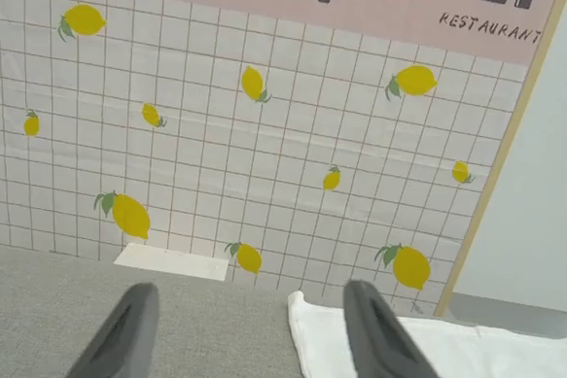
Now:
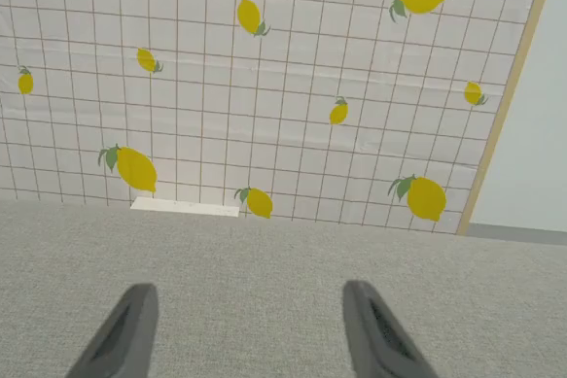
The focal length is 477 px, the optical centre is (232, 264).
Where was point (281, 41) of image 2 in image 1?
[281, 109]
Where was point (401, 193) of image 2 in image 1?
[387, 260]
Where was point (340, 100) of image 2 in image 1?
[334, 168]
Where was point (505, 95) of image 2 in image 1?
[490, 176]
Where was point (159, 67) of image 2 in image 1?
[163, 122]
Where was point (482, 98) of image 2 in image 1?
[469, 177]
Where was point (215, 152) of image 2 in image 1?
[209, 206]
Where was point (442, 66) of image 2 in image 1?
[432, 145]
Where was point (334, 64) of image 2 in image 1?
[329, 134]
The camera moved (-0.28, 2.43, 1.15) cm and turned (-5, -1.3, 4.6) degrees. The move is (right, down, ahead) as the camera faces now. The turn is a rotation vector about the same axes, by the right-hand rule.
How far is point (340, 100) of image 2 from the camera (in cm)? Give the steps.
In image 1: (334, 168)
Lens distortion: small
Corrected for the turn = (334, 168) rotated by (5, 1.3, -4.6) degrees = (338, 115)
Shift in y = 115 - 100 = 15 px
Pixels from centre = 115 - 264 = -149 px
Depth = (focal length · move down - pixels from centre · move ahead) / shift = (477 · 2.43 - (-149) · 1.15) / 15 = (1159.11 - (-171.35)) / 15 = 1330.46 / 15 = 88.7 cm
